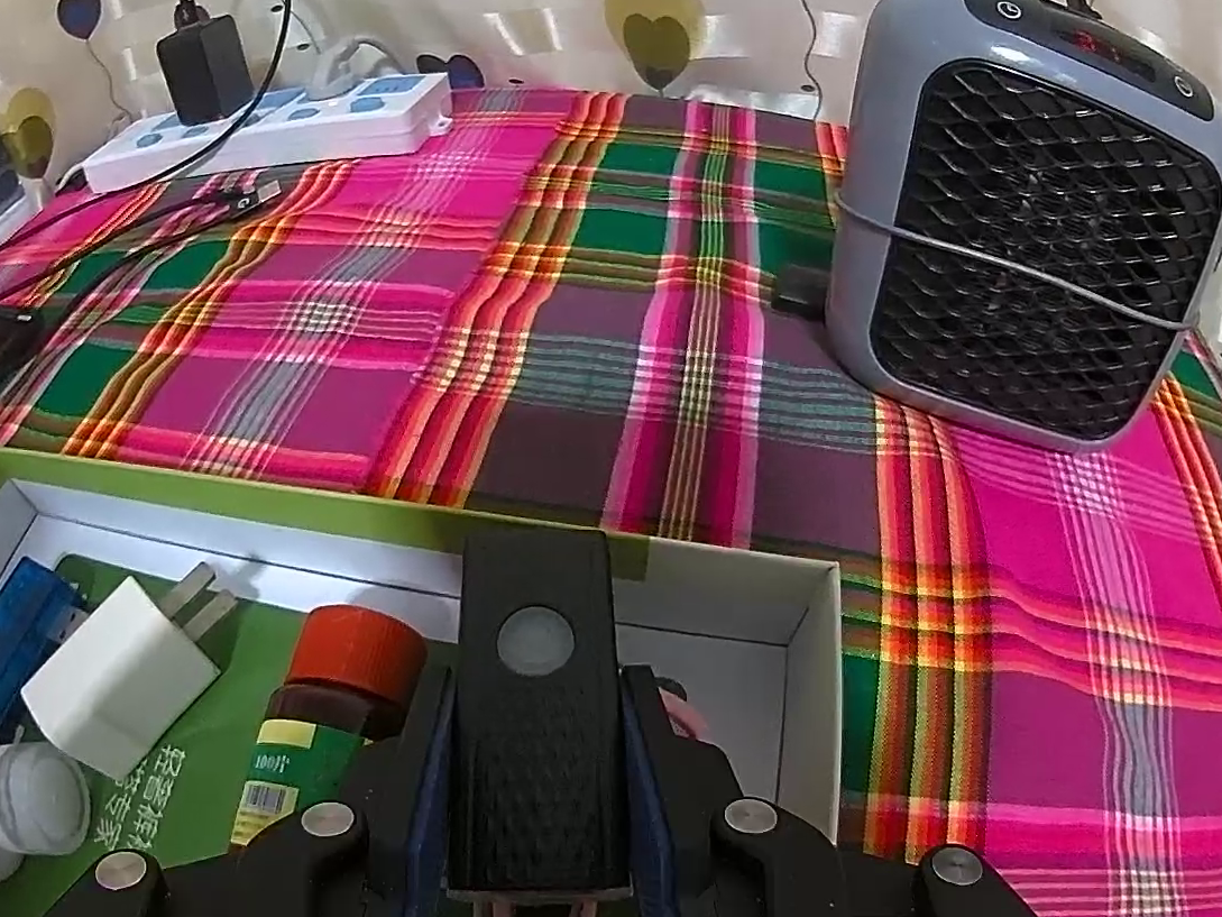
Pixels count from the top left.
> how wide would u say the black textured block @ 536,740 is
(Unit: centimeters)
~2.5cm
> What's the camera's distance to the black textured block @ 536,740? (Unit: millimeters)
~102mm
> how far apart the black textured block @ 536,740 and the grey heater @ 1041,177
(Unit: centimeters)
~17.0cm
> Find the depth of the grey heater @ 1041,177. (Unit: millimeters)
~118mm
